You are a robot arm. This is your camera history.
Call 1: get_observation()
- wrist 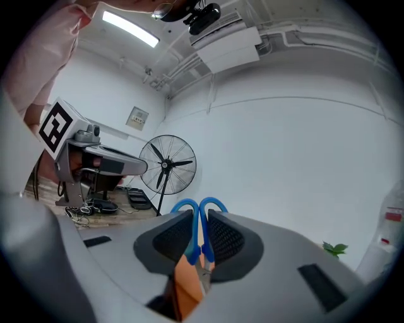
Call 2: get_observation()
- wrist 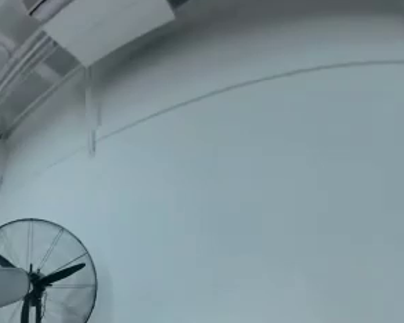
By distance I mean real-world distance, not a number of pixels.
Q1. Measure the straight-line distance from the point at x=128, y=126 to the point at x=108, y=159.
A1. 26 cm

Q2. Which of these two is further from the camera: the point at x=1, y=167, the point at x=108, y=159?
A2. the point at x=1, y=167

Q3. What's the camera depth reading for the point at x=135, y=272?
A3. 92 cm

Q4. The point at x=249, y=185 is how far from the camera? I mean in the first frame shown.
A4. 80 cm

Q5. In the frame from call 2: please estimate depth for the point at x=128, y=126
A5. 140 cm

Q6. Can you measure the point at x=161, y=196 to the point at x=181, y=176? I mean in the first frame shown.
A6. 39 cm

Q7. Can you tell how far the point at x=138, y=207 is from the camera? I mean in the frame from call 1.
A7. 153 cm

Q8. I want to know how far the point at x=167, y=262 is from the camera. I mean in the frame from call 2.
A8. 91 cm

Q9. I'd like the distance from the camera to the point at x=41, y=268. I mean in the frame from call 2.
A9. 74 cm

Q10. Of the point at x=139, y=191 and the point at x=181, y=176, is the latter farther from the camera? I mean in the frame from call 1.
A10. no

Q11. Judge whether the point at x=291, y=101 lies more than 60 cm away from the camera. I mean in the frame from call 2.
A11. yes

